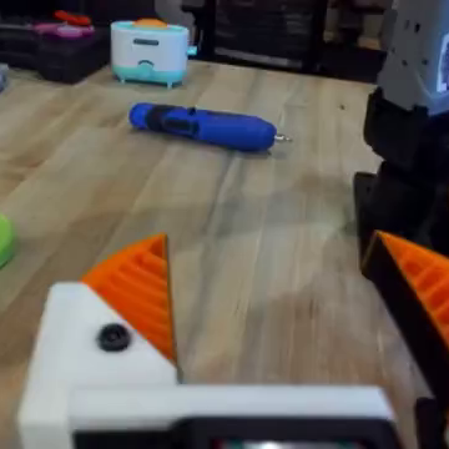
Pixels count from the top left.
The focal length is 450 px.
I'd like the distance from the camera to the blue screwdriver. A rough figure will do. approx. 23 in
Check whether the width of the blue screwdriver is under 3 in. yep
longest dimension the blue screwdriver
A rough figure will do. approx. 9 in
